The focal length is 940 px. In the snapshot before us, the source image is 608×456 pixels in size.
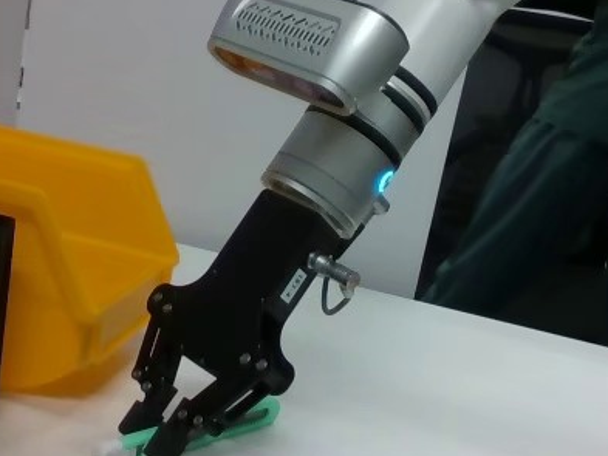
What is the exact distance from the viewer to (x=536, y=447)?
57.6 cm

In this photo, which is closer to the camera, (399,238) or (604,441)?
(604,441)

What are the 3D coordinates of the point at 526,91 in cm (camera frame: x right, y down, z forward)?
(54.5, -33.5, 236.4)

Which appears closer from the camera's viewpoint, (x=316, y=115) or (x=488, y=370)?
(x=316, y=115)

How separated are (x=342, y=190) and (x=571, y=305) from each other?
1.73 m

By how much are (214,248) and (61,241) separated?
0.42 metres

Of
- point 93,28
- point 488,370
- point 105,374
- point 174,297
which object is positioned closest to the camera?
point 174,297

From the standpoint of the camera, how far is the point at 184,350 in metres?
0.46

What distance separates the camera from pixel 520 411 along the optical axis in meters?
0.62

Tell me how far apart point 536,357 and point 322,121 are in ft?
1.18

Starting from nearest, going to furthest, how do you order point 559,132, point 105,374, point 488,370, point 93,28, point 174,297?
point 174,297 → point 105,374 → point 488,370 → point 93,28 → point 559,132

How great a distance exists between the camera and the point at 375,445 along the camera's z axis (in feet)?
1.76

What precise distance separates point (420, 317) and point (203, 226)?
0.23 m

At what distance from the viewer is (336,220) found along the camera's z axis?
44.7 centimetres

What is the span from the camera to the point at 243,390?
1.485 ft

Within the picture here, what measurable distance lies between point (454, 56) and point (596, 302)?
1.74m

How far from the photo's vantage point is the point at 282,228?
0.45 meters

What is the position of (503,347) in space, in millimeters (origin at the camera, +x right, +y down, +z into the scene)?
(155, 93, 745)

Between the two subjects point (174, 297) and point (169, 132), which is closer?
point (174, 297)

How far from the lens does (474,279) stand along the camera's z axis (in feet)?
5.81

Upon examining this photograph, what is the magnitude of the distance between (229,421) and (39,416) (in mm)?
102

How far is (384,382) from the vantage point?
2.064ft

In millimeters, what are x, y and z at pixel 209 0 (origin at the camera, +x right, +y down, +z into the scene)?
(-84, -202, 836)
